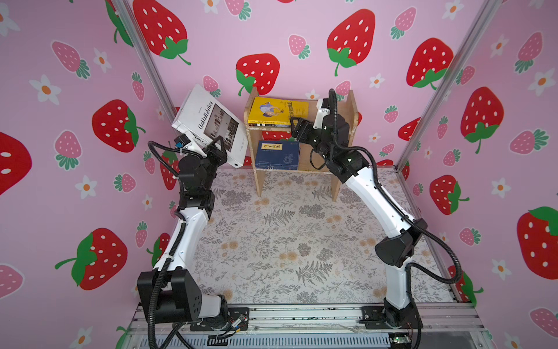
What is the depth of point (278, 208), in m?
1.064
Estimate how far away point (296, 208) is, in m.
1.066
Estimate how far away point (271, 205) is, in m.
1.078
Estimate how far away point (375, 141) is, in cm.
115.2
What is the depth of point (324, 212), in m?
1.051
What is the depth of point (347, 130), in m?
0.543
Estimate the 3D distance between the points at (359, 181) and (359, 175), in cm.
1.4
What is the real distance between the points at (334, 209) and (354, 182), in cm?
54.0
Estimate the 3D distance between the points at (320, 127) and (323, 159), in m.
0.092
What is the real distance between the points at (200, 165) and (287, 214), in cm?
56.8
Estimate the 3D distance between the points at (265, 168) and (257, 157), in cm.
5.9
